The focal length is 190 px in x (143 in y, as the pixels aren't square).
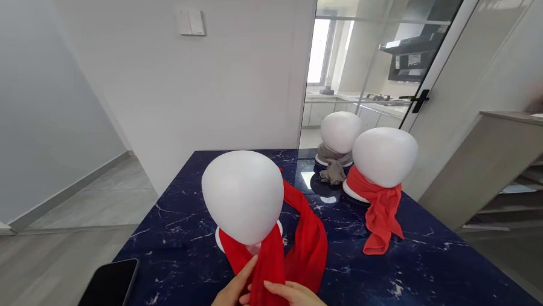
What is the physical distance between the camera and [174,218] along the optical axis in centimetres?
52.0

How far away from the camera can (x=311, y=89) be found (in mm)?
3102

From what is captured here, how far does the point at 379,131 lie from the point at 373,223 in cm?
33.0

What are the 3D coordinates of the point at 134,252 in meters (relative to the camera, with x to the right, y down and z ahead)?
(-0.311, 0.302, 0.427)

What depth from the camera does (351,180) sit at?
0.60 meters

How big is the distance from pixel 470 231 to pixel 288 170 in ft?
4.74

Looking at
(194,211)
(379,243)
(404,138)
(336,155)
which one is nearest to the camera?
(379,243)

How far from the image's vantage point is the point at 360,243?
44.2 centimetres

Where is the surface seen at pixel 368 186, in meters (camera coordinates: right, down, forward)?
(0.284, 0.127, 0.540)

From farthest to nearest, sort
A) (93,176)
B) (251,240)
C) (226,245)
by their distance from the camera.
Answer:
(93,176)
(226,245)
(251,240)

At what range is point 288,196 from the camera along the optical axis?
1.918ft

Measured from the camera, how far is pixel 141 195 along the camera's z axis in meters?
1.76

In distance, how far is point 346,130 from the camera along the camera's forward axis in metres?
0.70

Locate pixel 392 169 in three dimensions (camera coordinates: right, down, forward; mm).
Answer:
(318, 59, 487)

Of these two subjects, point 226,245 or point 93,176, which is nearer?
point 226,245

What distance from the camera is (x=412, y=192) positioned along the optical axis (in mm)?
1365

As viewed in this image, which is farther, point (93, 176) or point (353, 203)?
point (93, 176)

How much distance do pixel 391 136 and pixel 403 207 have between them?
0.30 meters

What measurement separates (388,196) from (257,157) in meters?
0.40

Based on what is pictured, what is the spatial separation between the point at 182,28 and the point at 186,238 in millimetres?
858

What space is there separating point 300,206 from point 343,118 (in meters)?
0.45

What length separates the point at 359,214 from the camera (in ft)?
1.75

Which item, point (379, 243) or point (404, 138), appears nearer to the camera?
point (379, 243)
